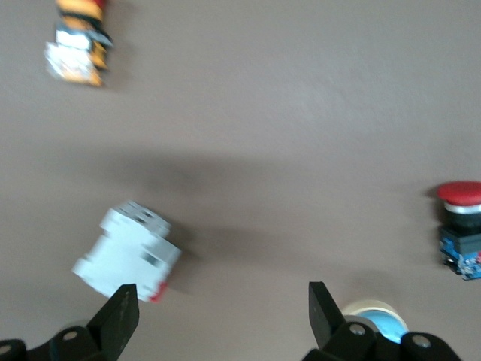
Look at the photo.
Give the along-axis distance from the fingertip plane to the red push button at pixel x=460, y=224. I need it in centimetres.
About 7.7 centimetres
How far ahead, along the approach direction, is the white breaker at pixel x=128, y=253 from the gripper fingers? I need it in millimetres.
About 87 millimetres
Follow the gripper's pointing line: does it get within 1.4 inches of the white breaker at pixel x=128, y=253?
No
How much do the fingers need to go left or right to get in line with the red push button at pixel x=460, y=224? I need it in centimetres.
Right: 19.4 centimetres
